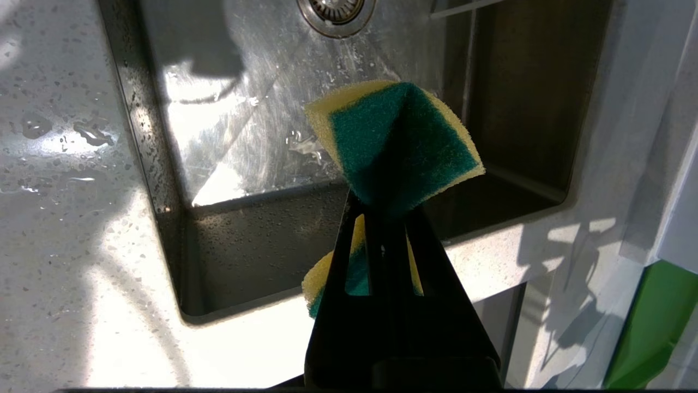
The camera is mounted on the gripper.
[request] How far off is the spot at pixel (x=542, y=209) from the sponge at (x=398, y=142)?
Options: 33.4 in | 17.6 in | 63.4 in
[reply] 17.6 in
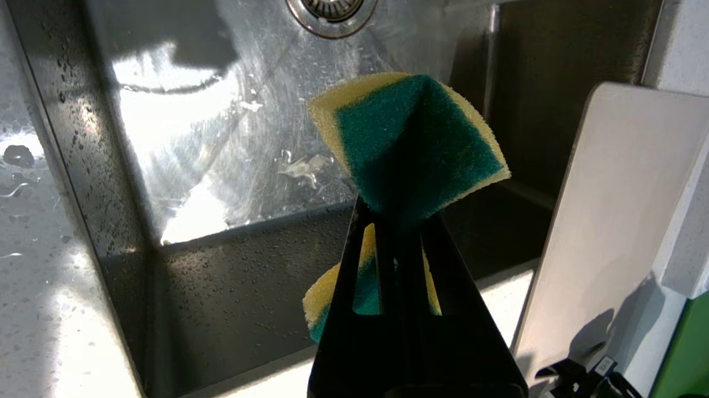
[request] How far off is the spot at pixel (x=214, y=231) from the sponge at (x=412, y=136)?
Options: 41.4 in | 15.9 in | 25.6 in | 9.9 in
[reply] 15.9 in
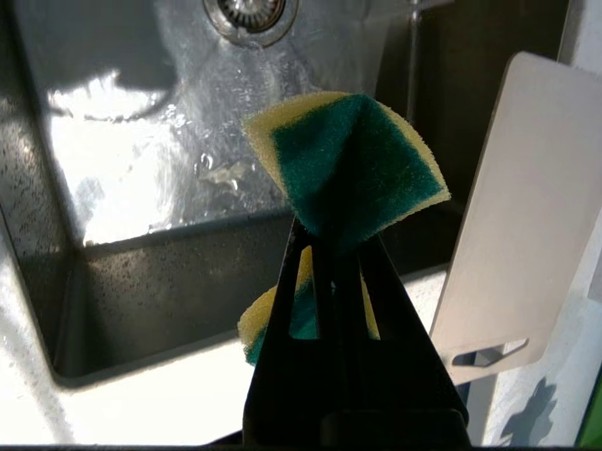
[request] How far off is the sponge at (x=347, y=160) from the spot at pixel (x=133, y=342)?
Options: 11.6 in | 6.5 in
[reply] 11.6 in
